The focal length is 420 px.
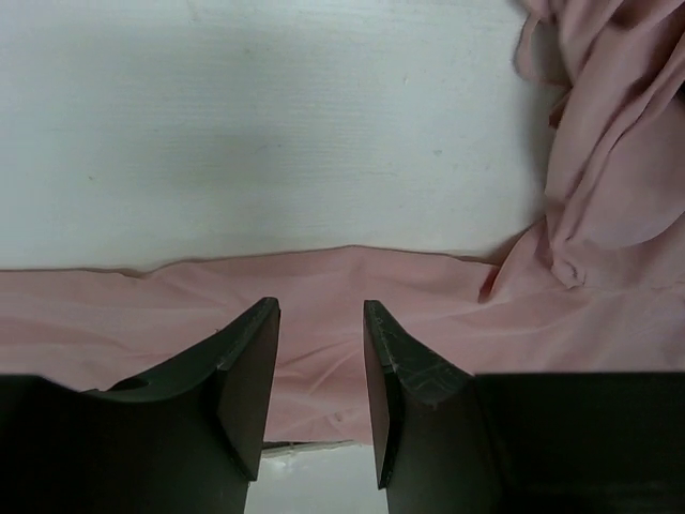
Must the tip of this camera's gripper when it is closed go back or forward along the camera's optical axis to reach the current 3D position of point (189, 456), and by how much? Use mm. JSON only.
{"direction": "back", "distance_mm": 85}

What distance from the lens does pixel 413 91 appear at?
24.8cm

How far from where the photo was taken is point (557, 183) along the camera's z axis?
283 mm

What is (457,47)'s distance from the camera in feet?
0.780

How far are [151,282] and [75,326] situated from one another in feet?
0.229

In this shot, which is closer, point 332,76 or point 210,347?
point 210,347

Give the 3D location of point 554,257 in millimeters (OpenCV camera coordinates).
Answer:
(176, -3, 334)

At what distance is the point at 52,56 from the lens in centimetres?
20.5

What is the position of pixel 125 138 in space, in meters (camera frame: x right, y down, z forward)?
(-0.117, -0.069, 0.234)

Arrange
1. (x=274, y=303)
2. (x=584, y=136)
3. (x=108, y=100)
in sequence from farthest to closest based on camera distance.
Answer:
1. (x=584, y=136)
2. (x=108, y=100)
3. (x=274, y=303)

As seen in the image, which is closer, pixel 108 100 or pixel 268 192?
pixel 108 100

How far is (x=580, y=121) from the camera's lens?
0.830 feet

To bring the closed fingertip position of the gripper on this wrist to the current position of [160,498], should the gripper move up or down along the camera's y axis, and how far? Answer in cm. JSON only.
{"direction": "down", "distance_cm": 1.8}

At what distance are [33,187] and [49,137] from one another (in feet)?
0.113

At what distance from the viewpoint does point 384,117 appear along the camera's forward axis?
0.836 ft

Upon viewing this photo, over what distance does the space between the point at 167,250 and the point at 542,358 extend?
34.5 cm

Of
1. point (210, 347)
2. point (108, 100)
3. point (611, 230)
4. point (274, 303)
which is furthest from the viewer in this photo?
point (611, 230)

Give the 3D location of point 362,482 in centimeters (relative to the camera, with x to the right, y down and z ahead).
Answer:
(3.5, 27.5, 52.0)

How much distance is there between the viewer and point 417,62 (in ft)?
0.784

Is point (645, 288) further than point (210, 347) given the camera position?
Yes

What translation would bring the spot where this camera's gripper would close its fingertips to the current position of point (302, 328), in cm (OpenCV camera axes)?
(-2.1, 3.8, 19.7)

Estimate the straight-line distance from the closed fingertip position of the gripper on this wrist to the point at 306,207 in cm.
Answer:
14.3

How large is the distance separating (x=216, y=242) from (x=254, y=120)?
0.088 metres

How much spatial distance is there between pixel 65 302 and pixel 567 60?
0.359 meters

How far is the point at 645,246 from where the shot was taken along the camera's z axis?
1.085 feet

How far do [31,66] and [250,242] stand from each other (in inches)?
5.92

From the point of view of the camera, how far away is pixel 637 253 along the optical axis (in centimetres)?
33.3
